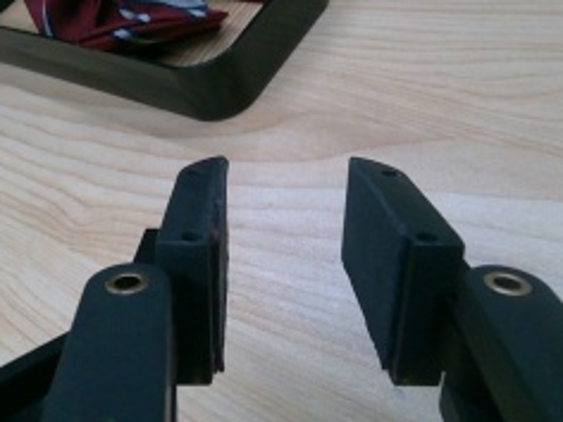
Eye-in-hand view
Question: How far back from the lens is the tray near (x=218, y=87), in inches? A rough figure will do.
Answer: approximately 8 inches

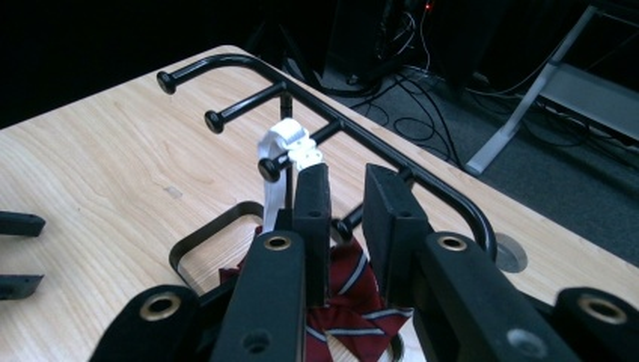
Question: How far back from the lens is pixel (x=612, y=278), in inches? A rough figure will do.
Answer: approximately 14 inches

